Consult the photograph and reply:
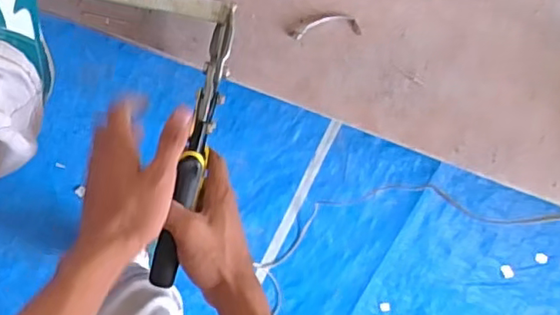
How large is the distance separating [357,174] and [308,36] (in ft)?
2.787

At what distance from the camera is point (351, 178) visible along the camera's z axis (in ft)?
4.585

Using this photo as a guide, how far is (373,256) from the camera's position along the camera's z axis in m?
1.444

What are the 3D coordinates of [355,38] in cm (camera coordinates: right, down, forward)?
(7.0, -11.6, 58.3)

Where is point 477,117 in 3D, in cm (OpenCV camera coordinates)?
(19.2, -4.1, 62.5)

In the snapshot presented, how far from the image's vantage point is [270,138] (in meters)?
1.348

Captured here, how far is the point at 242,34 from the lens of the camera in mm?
569

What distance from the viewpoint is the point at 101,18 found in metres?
0.541

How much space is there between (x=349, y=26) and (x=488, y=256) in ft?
3.525

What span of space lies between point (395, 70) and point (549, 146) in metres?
0.178

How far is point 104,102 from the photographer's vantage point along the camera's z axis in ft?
4.140

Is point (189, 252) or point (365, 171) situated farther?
point (365, 171)

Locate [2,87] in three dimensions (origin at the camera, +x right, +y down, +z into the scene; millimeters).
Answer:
(-210, -53, 419)

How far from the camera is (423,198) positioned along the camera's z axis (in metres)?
1.432

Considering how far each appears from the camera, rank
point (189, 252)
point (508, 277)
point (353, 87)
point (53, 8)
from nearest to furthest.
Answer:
point (189, 252) → point (53, 8) → point (353, 87) → point (508, 277)

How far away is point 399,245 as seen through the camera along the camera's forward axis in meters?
1.452

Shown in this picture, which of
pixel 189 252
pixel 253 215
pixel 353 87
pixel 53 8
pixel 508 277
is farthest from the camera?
pixel 508 277

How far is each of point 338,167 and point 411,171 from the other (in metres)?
0.170

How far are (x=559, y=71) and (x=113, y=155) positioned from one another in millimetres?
454

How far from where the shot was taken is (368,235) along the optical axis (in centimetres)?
143.4

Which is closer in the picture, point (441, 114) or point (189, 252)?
point (189, 252)

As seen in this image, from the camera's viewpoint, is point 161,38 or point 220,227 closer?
point 220,227

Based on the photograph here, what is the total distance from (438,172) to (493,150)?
81.6 cm
